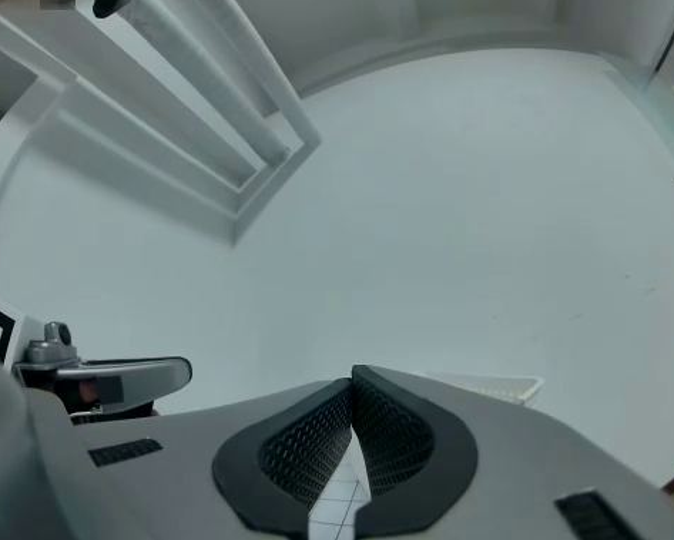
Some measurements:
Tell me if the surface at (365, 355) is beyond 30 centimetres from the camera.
yes
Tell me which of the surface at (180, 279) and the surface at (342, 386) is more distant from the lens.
the surface at (180, 279)
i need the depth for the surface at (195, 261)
84.2 centimetres
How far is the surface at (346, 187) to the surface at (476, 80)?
92.3 centimetres
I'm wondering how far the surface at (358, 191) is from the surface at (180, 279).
79.3 centimetres
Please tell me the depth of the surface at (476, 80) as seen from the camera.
75.0 centimetres
